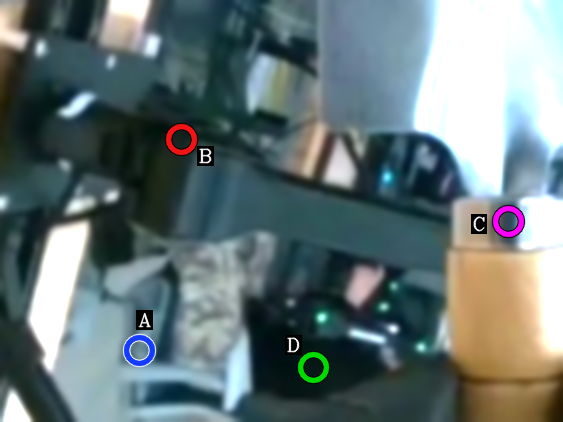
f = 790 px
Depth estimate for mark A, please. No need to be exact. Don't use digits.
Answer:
Ten feet
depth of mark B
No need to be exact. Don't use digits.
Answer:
Two feet
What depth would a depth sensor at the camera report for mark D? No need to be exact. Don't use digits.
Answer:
Seven feet
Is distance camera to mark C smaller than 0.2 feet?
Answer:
No
